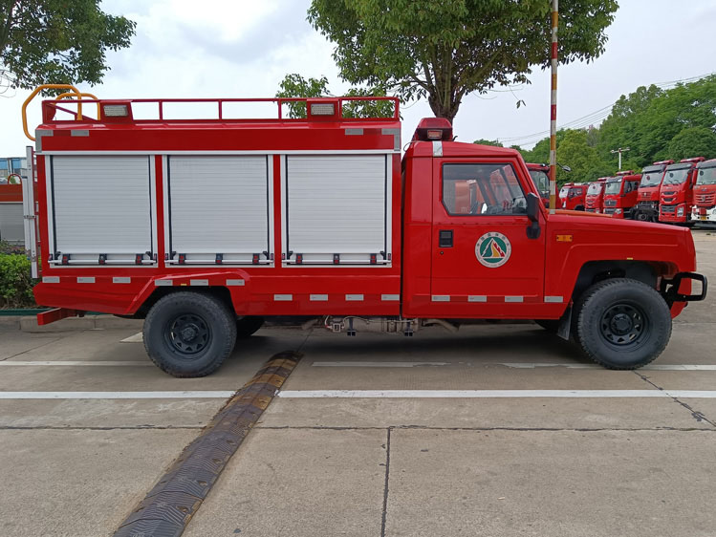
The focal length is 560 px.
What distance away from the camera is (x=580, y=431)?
423cm

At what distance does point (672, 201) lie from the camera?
87.8 feet

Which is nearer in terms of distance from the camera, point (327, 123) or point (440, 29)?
point (327, 123)

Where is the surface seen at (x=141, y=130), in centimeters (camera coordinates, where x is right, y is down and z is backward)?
(-218, -139, -562)

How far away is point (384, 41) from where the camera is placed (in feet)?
27.7

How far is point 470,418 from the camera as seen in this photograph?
4527mm

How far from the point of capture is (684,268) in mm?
5805

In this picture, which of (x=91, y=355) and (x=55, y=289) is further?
(x=91, y=355)

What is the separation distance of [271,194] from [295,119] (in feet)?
2.74

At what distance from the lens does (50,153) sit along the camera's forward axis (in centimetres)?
562

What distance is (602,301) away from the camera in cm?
572

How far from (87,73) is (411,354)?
369 inches

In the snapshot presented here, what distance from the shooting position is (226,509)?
10.5 feet

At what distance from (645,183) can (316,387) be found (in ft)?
97.3

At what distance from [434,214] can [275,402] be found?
7.84 ft

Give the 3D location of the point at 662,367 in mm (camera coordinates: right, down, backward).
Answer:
(3253, 1056, -5977)

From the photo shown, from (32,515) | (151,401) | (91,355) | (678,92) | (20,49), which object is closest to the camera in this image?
(32,515)

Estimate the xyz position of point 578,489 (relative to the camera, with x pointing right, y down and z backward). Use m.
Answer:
(1.32, 1.33, -3.36)

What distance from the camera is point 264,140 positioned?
560 cm

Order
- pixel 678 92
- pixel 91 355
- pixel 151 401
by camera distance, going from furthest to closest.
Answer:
pixel 678 92
pixel 91 355
pixel 151 401

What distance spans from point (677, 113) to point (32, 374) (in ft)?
210

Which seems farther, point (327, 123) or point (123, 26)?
point (123, 26)

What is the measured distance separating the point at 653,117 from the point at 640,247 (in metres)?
63.4
